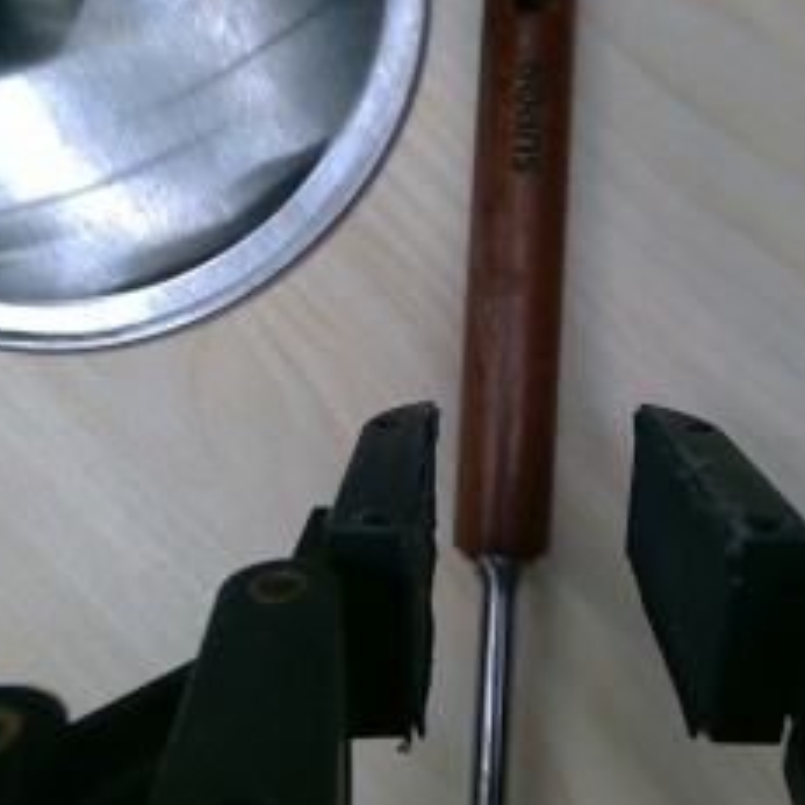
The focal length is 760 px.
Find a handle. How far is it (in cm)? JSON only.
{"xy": [517, 200], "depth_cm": 14.1}
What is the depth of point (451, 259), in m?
0.155
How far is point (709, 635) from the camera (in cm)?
7.4
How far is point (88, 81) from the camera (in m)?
0.156
